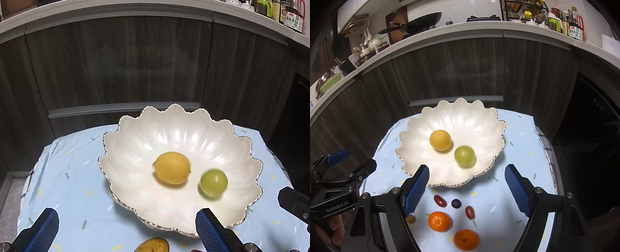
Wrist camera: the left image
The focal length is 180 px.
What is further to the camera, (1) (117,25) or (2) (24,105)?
(2) (24,105)

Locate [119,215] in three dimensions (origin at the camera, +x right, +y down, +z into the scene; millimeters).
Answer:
(-55, 141, 263)

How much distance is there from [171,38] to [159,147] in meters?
0.359

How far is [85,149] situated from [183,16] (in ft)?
1.571

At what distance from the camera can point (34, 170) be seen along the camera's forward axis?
1.049 feet

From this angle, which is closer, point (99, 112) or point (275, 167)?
point (275, 167)

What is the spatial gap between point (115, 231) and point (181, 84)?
0.523 metres

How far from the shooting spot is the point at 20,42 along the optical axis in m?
0.438

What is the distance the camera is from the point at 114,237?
0.756 ft

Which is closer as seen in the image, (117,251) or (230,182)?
(117,251)

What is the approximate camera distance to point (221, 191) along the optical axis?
0.901ft

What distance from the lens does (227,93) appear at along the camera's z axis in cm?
67.2

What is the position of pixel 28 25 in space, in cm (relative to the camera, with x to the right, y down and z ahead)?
(-37.2, -34.5, 41.5)

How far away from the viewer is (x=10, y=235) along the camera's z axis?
0.548m

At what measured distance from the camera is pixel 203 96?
67.2cm

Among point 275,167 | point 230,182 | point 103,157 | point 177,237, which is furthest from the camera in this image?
point 275,167

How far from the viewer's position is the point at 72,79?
1.841 feet

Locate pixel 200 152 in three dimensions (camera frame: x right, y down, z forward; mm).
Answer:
(100, 55, 387)

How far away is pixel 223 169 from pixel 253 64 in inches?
18.85

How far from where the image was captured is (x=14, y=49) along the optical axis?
17.46 inches

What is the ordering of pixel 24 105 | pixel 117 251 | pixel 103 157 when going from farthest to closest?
pixel 24 105 > pixel 103 157 > pixel 117 251

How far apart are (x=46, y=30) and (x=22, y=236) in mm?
590

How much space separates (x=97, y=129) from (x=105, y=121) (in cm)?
23.6
